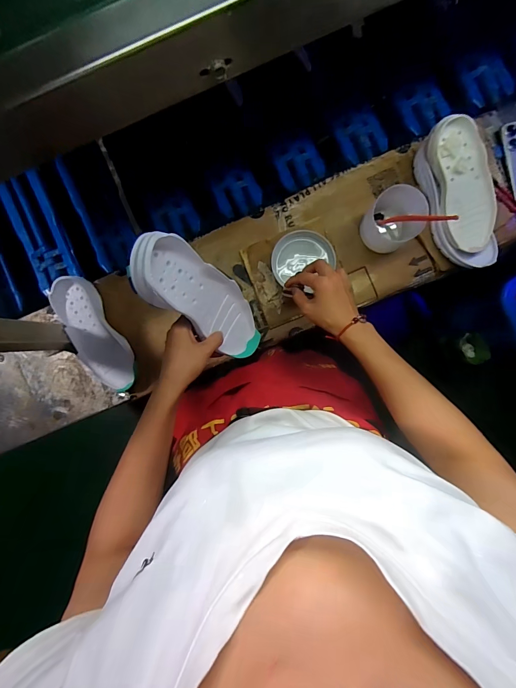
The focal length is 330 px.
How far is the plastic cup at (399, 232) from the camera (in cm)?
59.1
